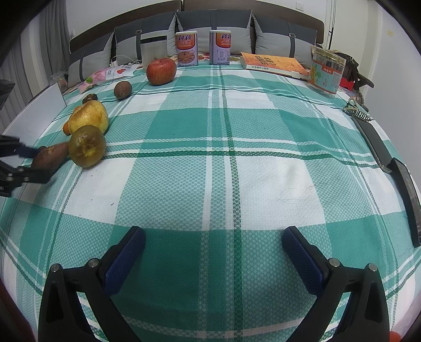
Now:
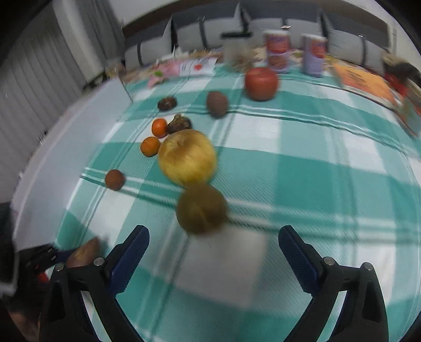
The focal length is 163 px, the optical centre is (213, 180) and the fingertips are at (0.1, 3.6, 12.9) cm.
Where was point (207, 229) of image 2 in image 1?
[87, 157]
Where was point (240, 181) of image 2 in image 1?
[123, 131]
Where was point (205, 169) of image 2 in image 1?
[94, 120]
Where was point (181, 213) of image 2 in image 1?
[71, 145]
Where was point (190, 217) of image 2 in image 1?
[75, 146]
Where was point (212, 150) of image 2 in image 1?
[102, 109]
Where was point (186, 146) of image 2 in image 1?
[84, 107]
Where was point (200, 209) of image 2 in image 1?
[82, 136]
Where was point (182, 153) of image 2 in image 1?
[81, 111]
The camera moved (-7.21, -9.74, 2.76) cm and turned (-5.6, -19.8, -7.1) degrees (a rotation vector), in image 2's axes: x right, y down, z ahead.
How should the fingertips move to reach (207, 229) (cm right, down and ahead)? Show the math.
Same point in image 1: (87, 157)
Lens distortion: too large to triangulate
Depth ≈ 13.2 cm
Right of the camera = (x − centre x) × depth / focal length = (207 − 213) × 13.2 / 163 = -0.5 cm
Down from the camera = (y − centre y) × depth / focal length = (229 − 180) × 13.2 / 163 = 4.0 cm
Offset = (right, down, depth) − fingertips = (-0.5, 4.0, 13.2) − (0.1, 3.6, 12.9) = (-0.6, 0.4, 0.3) cm
Between the fingers? yes
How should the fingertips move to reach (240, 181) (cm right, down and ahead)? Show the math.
Same point in image 1: (123, 131)
Lens distortion: too large to triangulate
Depth ≈ 18.0 cm
Right of the camera ≈ 3.1 cm
Down from the camera ≈ 0.0 cm
Offset = (right, down, depth) − fingertips = (3.1, 0.0, 18.0) − (0.1, 3.6, 12.9) = (3.0, -3.6, 5.1) cm
Between the fingers? no
